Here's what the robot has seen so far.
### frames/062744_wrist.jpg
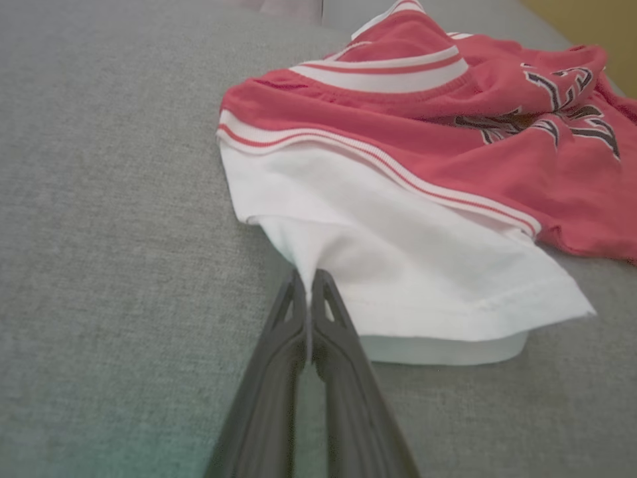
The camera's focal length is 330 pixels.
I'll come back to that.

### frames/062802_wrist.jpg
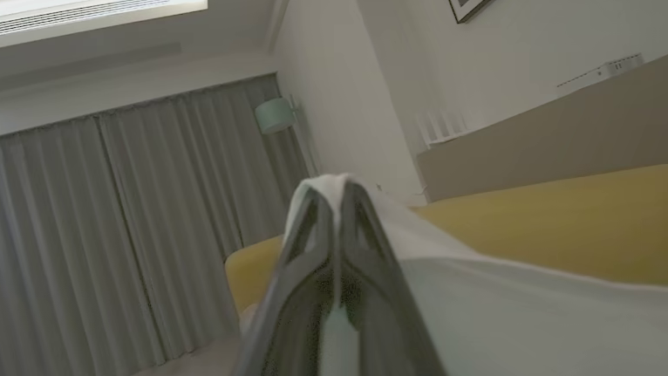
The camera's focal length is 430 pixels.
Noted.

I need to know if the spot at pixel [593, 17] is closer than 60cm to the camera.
no

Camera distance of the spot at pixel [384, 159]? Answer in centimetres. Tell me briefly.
Somewhere near 227.6cm.

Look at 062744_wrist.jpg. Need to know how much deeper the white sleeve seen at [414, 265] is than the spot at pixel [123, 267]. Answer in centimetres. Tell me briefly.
2.2cm.

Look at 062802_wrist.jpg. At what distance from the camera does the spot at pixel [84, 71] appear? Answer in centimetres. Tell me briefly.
Around 329.1cm.

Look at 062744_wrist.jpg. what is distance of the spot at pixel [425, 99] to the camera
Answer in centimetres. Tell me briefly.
About 17.8cm.

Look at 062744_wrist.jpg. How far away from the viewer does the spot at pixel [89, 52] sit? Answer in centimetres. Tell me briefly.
That's 18.5cm.

